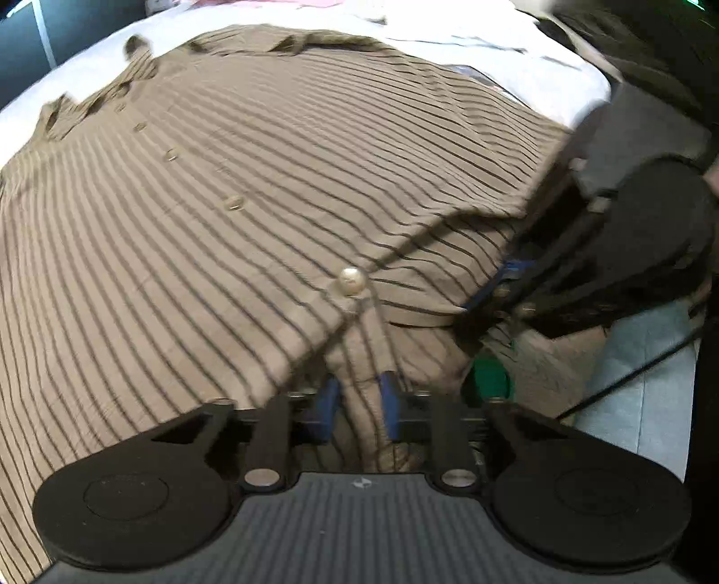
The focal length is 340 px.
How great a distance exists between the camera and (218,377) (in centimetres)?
13.8

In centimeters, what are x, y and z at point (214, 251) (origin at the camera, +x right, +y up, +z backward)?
(-8.2, 3.0, -17.5)

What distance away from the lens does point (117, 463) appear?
5.5cm

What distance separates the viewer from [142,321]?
5.81 inches

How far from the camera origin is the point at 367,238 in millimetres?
193

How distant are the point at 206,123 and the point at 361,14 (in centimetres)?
51.3

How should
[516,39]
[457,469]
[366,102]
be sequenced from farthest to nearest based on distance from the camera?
[516,39], [366,102], [457,469]

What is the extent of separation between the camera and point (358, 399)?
0.143m

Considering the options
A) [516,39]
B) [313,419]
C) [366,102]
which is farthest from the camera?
[516,39]

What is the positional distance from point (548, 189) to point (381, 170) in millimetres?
120

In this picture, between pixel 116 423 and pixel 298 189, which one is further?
pixel 298 189

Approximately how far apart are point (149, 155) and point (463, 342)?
278 mm

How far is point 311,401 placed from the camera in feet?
0.346

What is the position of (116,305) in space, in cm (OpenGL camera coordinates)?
(-13.5, 0.0, -15.2)

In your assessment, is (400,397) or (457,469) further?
(400,397)

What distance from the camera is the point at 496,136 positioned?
0.867ft

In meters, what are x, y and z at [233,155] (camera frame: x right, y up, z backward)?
(-0.095, 0.112, -0.224)

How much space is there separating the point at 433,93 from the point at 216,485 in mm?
372

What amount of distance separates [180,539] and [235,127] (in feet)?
0.934

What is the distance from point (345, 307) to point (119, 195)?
0.199 meters

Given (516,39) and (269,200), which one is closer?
(269,200)

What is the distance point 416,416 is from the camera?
0.311ft

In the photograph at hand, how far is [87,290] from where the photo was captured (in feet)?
0.507
